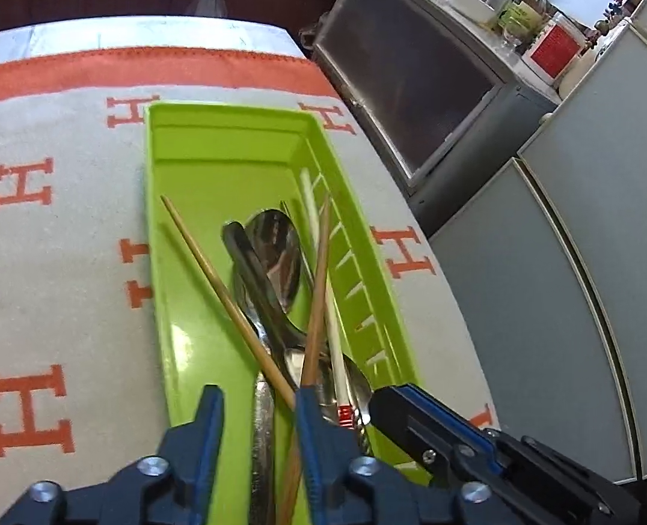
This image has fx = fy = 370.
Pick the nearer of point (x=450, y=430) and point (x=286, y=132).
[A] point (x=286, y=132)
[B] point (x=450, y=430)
[B] point (x=450, y=430)
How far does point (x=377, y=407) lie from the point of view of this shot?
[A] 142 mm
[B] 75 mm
[A] 142 mm
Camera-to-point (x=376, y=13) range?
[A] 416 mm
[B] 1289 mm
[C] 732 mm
[C] 732 mm
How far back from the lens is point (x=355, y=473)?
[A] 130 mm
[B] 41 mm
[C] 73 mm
[C] 73 mm
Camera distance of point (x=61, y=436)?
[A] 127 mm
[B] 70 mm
[A] 127 mm
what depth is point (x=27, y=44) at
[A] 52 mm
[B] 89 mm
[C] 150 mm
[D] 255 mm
[D] 255 mm
